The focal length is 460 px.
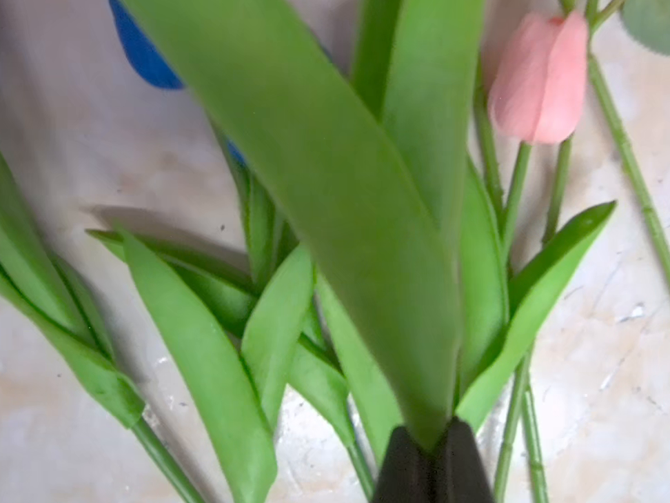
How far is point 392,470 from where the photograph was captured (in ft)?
0.273

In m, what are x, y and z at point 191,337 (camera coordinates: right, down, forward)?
(-0.041, 0.023, 0.156)

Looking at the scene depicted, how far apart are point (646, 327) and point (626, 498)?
7.9cm

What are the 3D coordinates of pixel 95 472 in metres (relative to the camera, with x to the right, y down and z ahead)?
(-0.080, 0.070, 0.193)

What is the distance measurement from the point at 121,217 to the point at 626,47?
20.3cm

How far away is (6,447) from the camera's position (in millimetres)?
189

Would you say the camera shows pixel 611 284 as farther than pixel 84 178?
Yes

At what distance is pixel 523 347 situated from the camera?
0.173 metres

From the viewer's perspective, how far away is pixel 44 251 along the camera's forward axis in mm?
166

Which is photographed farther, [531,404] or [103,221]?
[531,404]

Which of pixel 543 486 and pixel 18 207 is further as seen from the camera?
pixel 543 486

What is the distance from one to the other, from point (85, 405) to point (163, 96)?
10.3 centimetres

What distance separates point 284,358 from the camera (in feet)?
0.538

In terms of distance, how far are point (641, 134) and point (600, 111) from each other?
0.023m

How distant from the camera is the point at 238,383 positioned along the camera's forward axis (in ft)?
0.527

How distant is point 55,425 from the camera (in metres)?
0.189

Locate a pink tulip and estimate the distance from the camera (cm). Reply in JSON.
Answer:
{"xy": [540, 85], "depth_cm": 13.9}

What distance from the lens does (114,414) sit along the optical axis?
0.584 ft
